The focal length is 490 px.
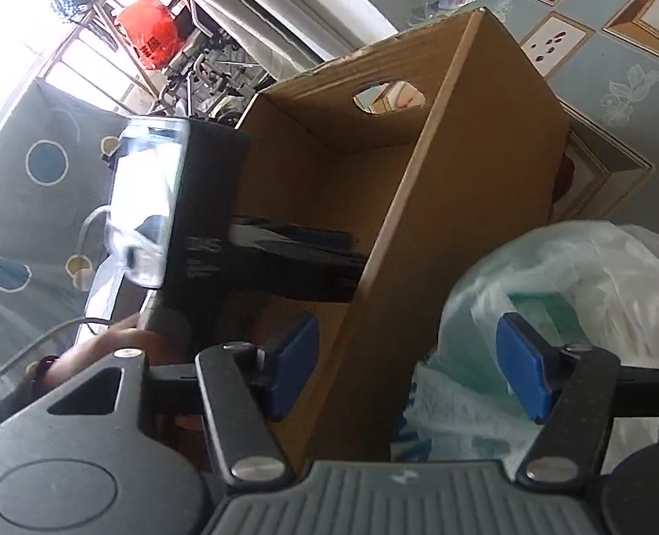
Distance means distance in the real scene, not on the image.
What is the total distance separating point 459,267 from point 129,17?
2.118m

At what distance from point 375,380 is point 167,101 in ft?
6.944

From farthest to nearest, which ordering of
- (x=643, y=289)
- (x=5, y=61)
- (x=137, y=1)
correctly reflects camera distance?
(x=5, y=61)
(x=137, y=1)
(x=643, y=289)

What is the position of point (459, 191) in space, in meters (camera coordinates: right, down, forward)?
(0.070, -0.041, 0.262)

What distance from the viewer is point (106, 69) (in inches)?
90.31

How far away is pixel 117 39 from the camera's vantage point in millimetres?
2180

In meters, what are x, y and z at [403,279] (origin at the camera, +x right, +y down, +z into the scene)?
(0.036, 0.006, 0.243)

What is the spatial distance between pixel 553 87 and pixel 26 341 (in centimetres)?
247.1

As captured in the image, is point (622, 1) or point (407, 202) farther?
point (622, 1)

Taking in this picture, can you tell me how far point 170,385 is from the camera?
0.090 metres

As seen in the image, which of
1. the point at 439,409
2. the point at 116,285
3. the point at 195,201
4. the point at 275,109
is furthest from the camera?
the point at 116,285

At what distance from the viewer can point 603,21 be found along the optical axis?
34.6 cm

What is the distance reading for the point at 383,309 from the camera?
0.776 ft

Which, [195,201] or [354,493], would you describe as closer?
[354,493]

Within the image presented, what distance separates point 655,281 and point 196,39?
6.335 ft

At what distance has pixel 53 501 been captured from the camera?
0.053 meters

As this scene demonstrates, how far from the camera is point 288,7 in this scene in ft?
4.950

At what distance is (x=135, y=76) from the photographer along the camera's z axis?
2367mm

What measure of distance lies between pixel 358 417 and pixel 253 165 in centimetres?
32.9

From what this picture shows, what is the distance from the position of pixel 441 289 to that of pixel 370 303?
0.047 metres

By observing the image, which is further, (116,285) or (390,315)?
(116,285)

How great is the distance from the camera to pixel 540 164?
12.03 inches

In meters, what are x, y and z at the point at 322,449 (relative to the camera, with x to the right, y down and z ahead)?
(-0.005, 0.086, 0.225)
